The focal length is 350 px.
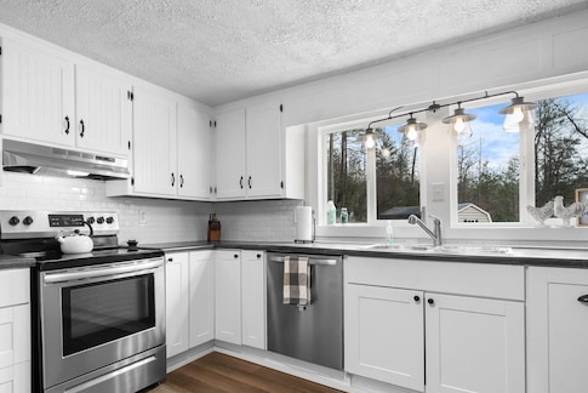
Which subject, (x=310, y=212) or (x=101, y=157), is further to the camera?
(x=310, y=212)

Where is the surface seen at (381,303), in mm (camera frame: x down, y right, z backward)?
(732, 586, -2382)

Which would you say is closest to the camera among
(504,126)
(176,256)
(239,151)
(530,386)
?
(530,386)

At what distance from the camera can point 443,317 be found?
85.3 inches

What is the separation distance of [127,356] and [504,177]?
3050 millimetres

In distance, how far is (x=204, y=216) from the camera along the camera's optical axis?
402 centimetres

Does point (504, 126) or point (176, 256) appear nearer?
point (504, 126)

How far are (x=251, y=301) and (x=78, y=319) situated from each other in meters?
1.37

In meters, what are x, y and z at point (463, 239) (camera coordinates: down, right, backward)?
(0.34, 1.30, -2.77)

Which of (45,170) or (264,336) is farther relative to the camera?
(264,336)

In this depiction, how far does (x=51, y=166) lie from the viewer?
2.30 metres

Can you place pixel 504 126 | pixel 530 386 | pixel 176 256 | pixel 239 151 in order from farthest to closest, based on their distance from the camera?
pixel 239 151
pixel 176 256
pixel 504 126
pixel 530 386

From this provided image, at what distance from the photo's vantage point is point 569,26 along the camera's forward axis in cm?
229

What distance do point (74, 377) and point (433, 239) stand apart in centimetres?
267

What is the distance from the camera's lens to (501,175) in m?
2.81

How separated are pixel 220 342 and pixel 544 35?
134 inches

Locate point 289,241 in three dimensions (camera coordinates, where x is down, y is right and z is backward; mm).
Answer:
(462, -57, -3500)

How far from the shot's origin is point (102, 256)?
7.14ft

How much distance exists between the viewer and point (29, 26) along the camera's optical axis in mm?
2202

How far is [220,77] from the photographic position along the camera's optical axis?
3.06 meters

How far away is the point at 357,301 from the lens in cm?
247

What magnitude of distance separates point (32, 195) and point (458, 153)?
131 inches

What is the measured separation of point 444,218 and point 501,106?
38.2 inches
